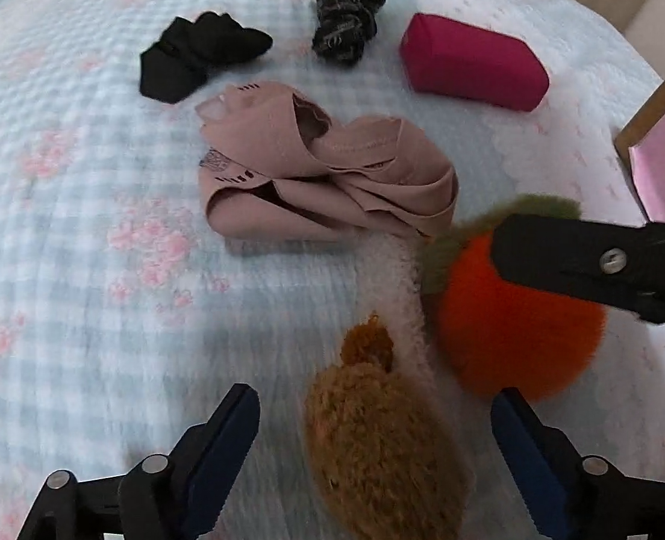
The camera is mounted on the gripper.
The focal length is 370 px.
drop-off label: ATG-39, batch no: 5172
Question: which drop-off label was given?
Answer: ATG-39

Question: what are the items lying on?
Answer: They're on a soft, quilted-looking fabric cover, like a bedspread.

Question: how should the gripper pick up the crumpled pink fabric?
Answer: pinch a raised fold, lift gently

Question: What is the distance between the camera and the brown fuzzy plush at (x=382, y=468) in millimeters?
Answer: 103

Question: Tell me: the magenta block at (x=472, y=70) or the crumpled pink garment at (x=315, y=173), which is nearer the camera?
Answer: crumpled pink garment

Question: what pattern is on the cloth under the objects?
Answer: It has pale blue and white checks with pink flowers.

